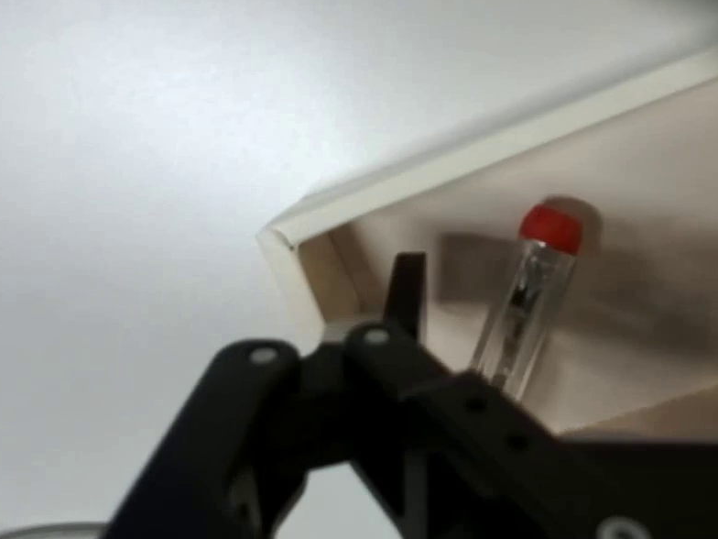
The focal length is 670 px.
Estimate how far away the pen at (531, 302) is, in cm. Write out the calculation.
True size ≈ 1.4 cm
Opposite edges: (506, 293), (556, 311)
Apparent size = √((556 - 506)² + (311 - 293)²) = 53 px
Depth = focal length × true size / apparent size = 670 × 1.4 / 53 = 17.7 cm
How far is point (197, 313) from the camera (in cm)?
19.2
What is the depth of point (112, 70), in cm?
17.6
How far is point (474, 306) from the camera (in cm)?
18.6
